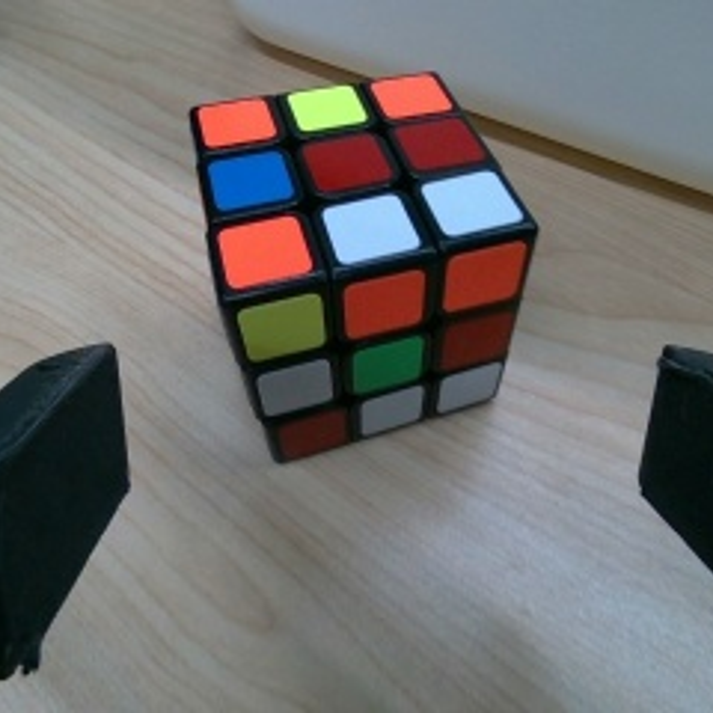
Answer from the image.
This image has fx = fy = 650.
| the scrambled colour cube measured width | 5.5 cm |
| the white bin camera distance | 17.2 cm |
